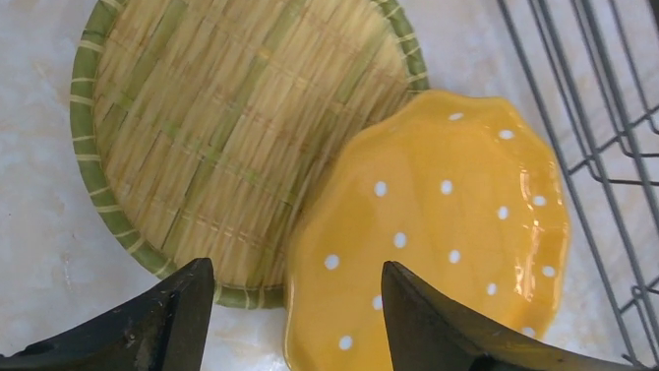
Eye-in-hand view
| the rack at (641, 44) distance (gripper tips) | 0.319 m |
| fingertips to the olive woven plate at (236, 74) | 0.109 m |
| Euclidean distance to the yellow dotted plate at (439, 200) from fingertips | 0.116 m |
